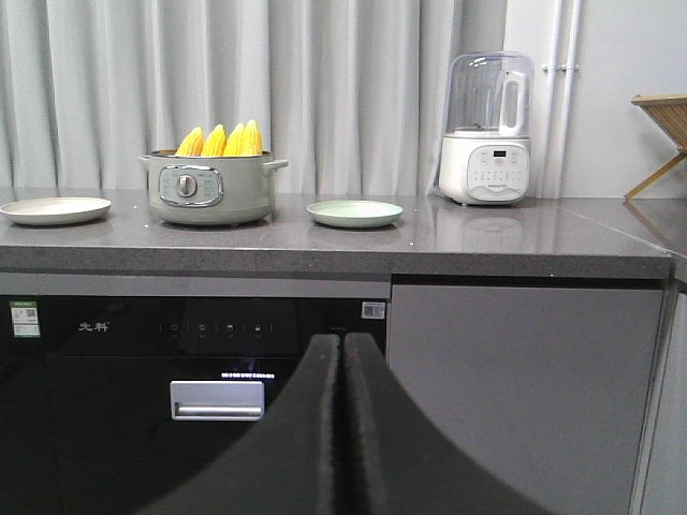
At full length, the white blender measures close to 359 millimeters.
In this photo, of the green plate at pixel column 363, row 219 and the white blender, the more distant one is the white blender.
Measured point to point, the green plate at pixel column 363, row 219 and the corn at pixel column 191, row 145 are 403 millimeters apart.
